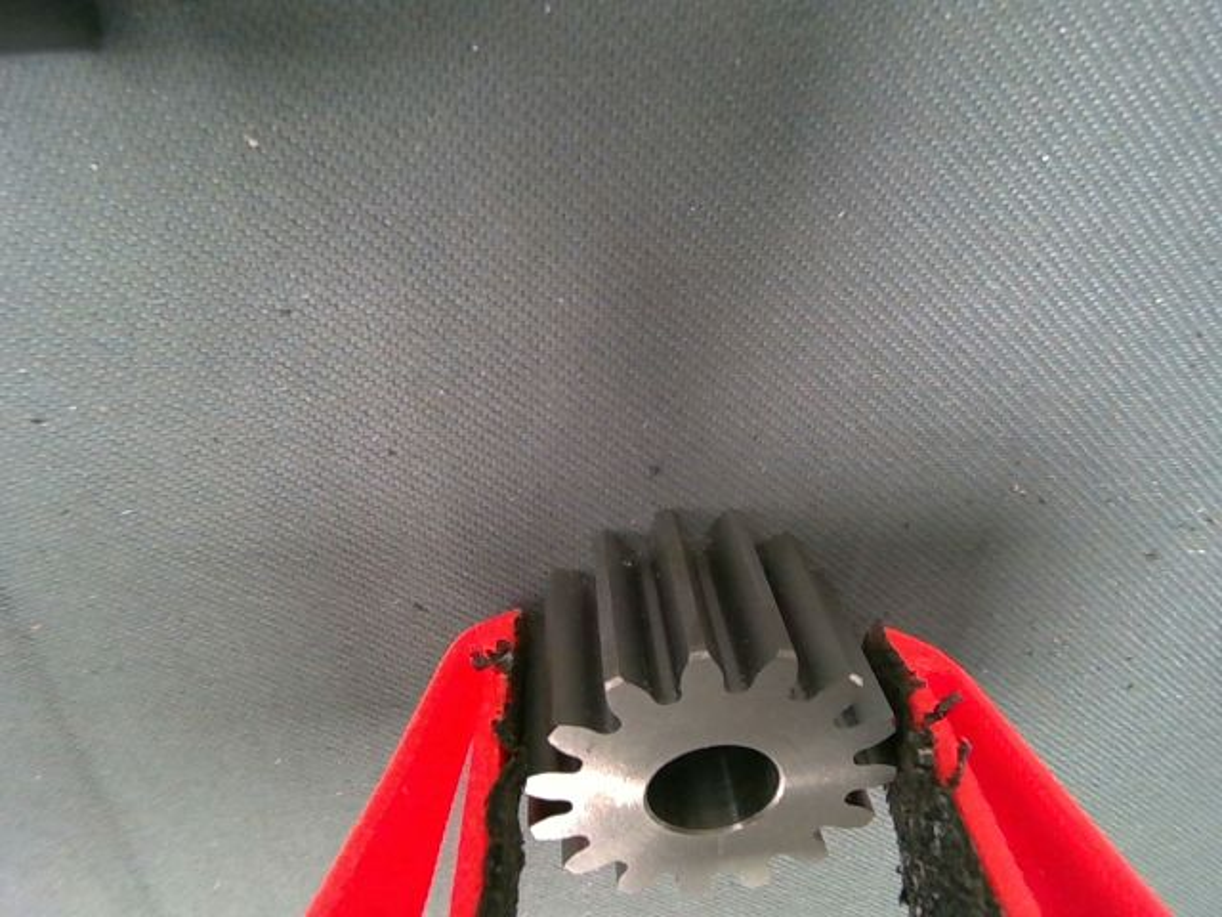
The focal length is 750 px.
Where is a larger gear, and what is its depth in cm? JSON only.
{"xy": [711, 711], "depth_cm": 7.4}
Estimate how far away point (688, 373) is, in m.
0.09
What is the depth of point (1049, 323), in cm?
8.7
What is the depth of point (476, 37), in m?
0.07
